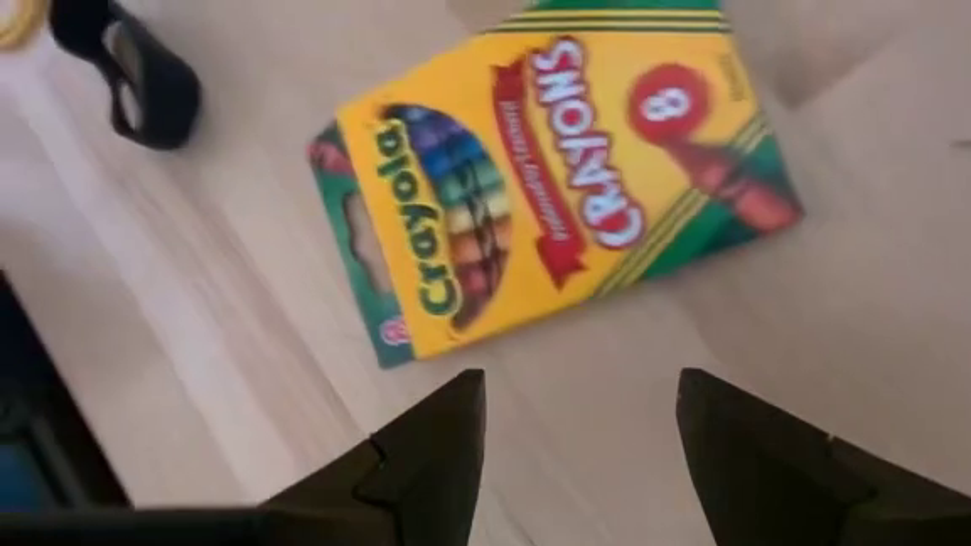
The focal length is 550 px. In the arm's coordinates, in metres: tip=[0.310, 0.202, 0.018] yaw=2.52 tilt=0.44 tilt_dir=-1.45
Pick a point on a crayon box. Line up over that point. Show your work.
Crayon box: pixel (548, 177)
Spot straight below the gripper: (616, 370)
Error right in the image ≈ -0.014 m
Error up in the image ≈ 0.047 m
Image right, in the arm's axes = (cos(yaw), sin(yaw)) = (cos(2.52), sin(2.52)) = (-0.813, 0.582)
Image up, in the arm's axes = (-sin(yaw), cos(yaw)) = (-0.582, -0.813)
Move = error right × image right + error up × image up = -0.014 × (-0.813, 0.582) + 0.047 × (-0.582, -0.813) = (-0.016, -0.046) m
Target = tip + move = (0.310, 0.202) + (-0.016, -0.046) = (0.294, 0.156) m
Length of the move = √((-0.016)² + (-0.046)²) = 0.049 m
Lined up to begin with (within 0.02 m)? 0.049 ≥ 0.02, so no
